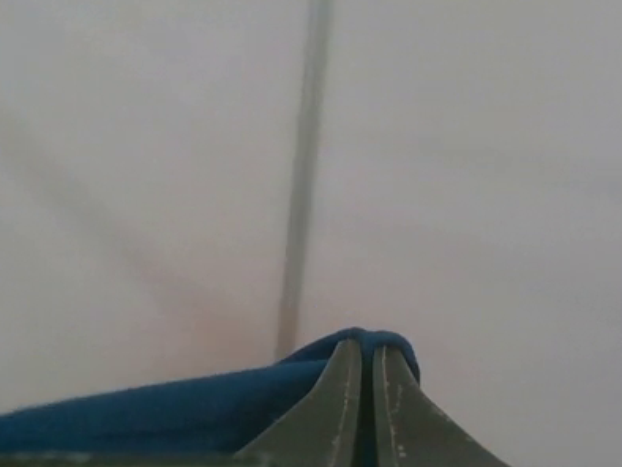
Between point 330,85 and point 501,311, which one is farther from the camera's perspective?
point 330,85

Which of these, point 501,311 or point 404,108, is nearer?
point 501,311

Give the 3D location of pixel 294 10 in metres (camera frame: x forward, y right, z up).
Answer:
(1.173, -0.027, 0.406)

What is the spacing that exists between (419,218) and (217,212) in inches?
14.44

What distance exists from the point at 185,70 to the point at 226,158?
6.54 inches

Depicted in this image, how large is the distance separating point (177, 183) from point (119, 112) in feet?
0.494

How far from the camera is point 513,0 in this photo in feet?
3.031

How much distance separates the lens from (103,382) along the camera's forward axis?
41.67 inches

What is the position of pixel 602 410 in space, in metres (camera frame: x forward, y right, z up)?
(0.821, 0.415, -0.252)

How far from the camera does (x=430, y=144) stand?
1040 millimetres

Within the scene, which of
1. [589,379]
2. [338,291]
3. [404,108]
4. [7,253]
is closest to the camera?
[589,379]

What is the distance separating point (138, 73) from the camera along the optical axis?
1003mm

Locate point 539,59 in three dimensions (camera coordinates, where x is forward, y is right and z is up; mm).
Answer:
(893, 333, 254)

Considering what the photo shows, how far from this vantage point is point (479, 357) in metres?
0.974

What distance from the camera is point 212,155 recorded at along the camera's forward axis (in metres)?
1.118

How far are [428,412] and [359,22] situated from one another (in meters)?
1.141

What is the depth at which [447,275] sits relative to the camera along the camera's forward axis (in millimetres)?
1017

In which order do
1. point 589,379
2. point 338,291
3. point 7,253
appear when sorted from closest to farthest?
point 589,379 → point 7,253 → point 338,291

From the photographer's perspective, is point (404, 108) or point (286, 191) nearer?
point (404, 108)

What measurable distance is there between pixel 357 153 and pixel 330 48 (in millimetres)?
217

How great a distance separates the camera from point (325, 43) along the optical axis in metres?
1.216

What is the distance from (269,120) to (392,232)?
1.031 ft

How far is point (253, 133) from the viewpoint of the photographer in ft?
3.834
